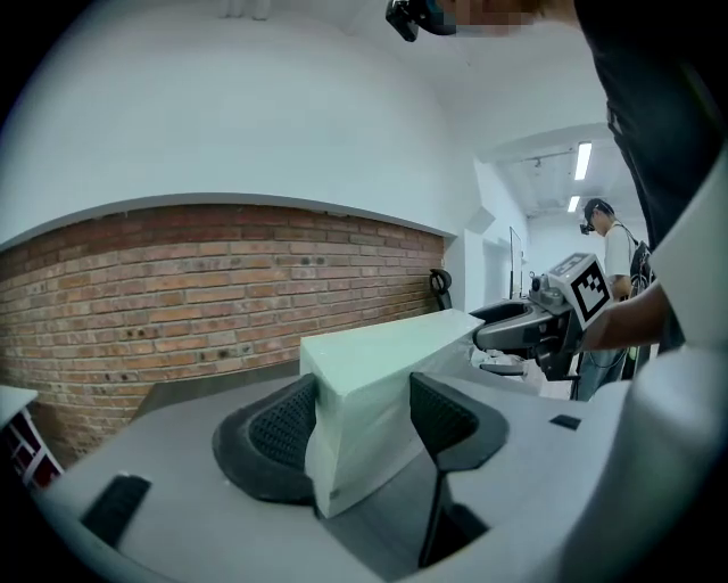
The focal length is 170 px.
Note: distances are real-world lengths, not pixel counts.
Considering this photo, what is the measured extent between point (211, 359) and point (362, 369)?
782 mm

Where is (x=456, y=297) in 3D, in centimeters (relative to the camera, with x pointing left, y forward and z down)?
(-73.7, 129.0, 7.4)

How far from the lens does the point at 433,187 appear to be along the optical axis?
103.9cm

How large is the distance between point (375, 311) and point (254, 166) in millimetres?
884

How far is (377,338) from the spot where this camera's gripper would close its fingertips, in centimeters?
2.0

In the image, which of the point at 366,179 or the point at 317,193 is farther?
the point at 366,179

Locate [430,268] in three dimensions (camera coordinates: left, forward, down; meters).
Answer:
(-0.501, 1.268, -0.157)

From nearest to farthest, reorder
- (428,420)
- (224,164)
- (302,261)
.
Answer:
(428,420)
(224,164)
(302,261)

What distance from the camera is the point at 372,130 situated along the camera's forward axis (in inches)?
28.86

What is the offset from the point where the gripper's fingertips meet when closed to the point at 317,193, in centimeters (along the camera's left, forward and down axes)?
(19.5, 50.2, -43.0)

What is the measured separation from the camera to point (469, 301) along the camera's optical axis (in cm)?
127.5

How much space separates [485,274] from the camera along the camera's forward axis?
168.0cm

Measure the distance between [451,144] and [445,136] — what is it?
9.5cm

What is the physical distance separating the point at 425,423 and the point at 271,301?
72.4cm

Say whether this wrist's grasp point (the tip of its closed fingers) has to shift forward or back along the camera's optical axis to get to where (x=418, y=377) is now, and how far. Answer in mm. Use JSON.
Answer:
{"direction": "back", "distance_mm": 18}

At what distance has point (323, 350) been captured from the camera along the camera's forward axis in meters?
0.101

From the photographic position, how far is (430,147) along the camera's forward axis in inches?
40.46

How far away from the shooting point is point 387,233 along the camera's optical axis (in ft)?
3.284

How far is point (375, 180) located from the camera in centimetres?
76.3

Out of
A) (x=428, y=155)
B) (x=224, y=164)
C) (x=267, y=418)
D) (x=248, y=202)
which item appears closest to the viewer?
(x=267, y=418)

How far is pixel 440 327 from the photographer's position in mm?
136

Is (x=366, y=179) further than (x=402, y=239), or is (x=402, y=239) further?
(x=402, y=239)

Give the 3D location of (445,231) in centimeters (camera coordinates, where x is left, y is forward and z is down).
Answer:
(-57.7, 114.3, -41.2)

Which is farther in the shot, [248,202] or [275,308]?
[275,308]

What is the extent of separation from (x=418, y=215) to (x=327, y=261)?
1.974ft

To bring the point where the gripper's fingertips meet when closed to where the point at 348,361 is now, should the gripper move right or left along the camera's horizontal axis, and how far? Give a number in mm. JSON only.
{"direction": "left", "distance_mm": 18}

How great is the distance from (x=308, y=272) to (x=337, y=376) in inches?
28.23
